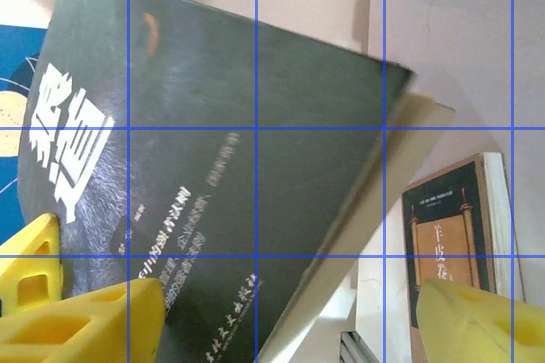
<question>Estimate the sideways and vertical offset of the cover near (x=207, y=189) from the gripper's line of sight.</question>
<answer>Correction is 0.022 meters to the left and 0.027 meters up.</answer>
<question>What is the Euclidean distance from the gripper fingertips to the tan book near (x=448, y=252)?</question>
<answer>Close to 0.253 meters.</answer>
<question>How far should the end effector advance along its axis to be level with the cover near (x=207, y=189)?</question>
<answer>Something like 0.011 meters.</answer>
